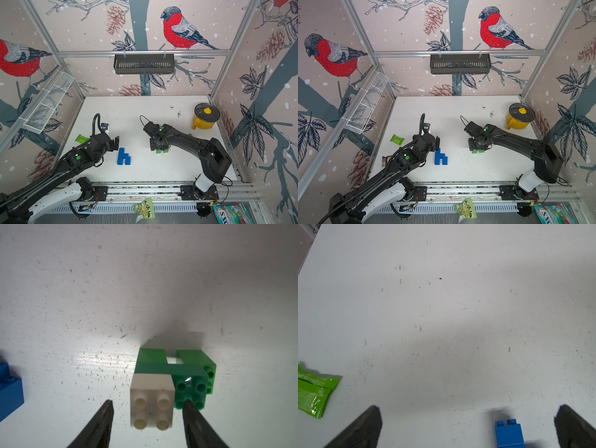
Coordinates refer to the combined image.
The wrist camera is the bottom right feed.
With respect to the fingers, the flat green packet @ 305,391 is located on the left.
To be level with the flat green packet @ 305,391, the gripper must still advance 12.5 cm.
